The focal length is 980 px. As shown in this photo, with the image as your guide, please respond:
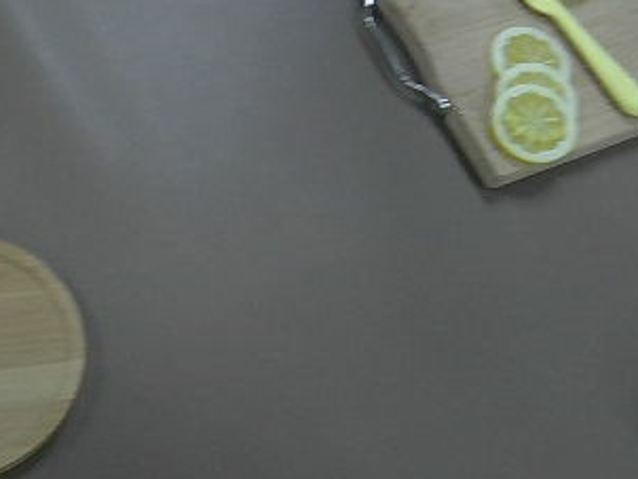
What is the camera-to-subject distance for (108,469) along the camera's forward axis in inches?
19.71

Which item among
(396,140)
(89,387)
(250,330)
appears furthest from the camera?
(396,140)

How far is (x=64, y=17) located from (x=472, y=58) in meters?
0.272

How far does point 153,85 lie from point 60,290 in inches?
6.24

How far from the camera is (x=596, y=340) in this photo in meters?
0.621

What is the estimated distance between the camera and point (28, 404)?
1.627 ft

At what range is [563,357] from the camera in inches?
23.94

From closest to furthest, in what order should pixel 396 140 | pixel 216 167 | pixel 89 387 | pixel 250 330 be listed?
1. pixel 89 387
2. pixel 250 330
3. pixel 216 167
4. pixel 396 140

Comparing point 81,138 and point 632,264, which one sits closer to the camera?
point 81,138

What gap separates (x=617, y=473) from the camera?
58.1 cm

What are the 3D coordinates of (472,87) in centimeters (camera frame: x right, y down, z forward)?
(10.1, -10.1, 66.7)

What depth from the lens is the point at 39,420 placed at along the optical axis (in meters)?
0.493

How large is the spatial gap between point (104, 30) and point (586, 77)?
33.0 cm

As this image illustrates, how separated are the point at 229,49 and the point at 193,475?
0.285 metres

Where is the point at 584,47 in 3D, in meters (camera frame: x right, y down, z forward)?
(0.183, -0.133, 0.704)

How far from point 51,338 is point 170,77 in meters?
0.198

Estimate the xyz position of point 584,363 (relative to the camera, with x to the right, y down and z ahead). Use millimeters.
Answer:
(161, 76, 610)

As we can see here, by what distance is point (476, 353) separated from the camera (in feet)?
1.946

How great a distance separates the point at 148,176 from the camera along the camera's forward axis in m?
0.588

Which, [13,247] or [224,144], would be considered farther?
[224,144]

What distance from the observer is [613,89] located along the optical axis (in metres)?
0.693

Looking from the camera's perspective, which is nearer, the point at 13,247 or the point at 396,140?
the point at 13,247

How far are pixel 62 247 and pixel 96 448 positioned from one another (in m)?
0.118
